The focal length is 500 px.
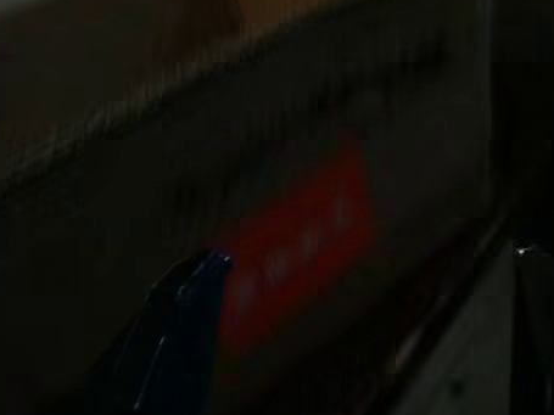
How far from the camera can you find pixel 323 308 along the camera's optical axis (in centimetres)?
26.7

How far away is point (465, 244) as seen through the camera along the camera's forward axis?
1.023 feet

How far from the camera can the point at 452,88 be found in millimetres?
257

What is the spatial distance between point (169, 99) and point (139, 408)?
0.12 m

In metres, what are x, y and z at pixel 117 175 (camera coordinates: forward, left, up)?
(0.168, 0.052, 0.011)

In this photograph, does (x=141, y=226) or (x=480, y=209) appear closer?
(x=141, y=226)

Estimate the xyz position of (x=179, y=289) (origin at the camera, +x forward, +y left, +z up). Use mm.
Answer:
(87, 16, -14)

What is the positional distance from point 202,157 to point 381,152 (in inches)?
3.81

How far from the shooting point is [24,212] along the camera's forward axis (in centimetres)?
15.6

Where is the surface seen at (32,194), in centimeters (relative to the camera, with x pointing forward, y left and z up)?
(15.6, 7.4, 0.4)

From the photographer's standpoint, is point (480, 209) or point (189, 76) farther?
point (480, 209)

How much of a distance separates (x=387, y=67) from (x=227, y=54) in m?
0.08

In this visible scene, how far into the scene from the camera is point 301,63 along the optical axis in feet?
0.62

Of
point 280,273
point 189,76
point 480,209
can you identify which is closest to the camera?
point 189,76

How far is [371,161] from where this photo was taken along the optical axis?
0.24m

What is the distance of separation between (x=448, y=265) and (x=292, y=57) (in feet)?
0.59

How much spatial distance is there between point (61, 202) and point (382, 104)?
5.59 inches

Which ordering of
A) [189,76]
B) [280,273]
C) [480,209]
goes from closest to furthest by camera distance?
[189,76] < [280,273] < [480,209]

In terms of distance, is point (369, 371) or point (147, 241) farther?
point (369, 371)

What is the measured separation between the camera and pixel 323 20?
0.618 feet

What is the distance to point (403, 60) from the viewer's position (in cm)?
22.5

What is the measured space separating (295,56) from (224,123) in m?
0.04

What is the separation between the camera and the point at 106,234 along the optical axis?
0.17 meters
